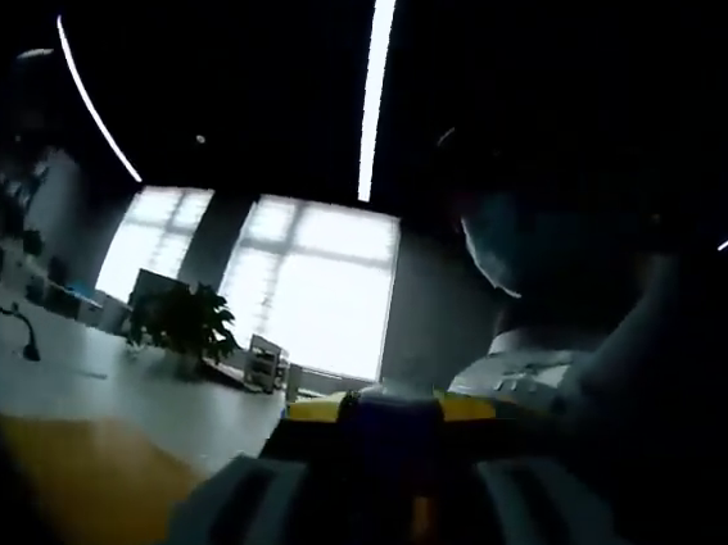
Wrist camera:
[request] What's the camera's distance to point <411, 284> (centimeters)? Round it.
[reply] about 280 cm
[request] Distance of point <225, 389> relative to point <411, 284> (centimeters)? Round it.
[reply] about 223 cm
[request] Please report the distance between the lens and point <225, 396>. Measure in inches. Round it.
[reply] about 28 in
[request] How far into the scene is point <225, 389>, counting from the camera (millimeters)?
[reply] about 848 mm
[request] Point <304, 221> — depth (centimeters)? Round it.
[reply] about 310 cm
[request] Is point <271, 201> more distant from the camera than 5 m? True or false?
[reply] false
